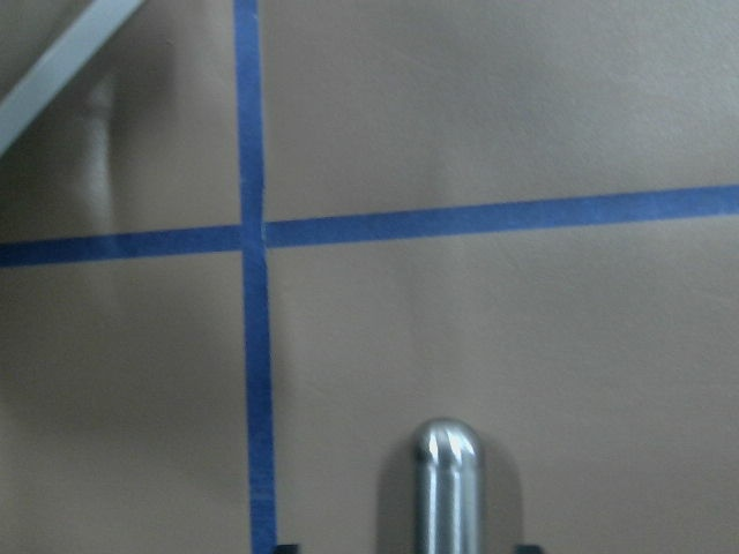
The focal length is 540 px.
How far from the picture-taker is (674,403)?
0.171 metres

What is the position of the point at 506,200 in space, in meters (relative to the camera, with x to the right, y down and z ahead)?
(0.047, -0.027, 0.185)

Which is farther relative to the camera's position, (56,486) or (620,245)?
(56,486)

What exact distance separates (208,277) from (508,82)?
0.128 m

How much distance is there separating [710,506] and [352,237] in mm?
144

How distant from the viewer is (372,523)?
0.598 ft

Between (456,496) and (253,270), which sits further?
(253,270)

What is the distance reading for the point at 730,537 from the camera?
0.165 meters

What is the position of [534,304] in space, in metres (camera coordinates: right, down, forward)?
(0.055, 0.008, 0.180)

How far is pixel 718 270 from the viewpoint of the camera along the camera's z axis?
172 millimetres

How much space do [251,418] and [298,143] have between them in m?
0.101

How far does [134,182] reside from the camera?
207mm

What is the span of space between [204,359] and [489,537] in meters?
0.116

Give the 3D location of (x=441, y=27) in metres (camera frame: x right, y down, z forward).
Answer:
(0.026, -0.091, 0.193)

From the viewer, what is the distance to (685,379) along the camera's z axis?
0.171 m

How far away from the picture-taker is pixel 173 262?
0.202 m

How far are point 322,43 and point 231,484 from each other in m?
0.164

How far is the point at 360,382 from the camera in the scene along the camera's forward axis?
187mm

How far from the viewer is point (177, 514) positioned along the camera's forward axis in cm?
19.4

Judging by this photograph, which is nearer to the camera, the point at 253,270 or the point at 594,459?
the point at 594,459

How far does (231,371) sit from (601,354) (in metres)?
0.127
